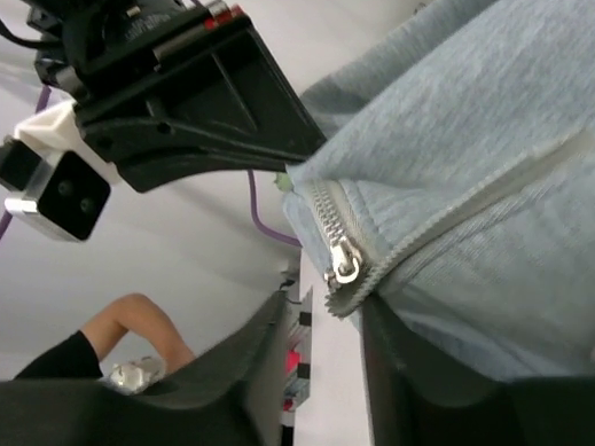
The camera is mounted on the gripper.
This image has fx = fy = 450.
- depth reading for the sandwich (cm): not visible
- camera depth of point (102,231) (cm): 125.3
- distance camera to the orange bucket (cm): not in the image
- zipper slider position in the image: (344,265)
